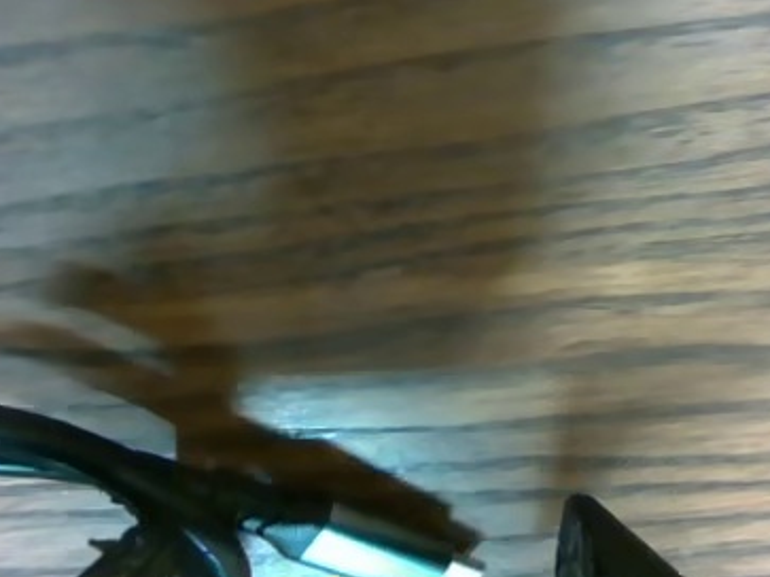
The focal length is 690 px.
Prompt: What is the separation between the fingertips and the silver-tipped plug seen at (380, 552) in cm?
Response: 0.5 cm

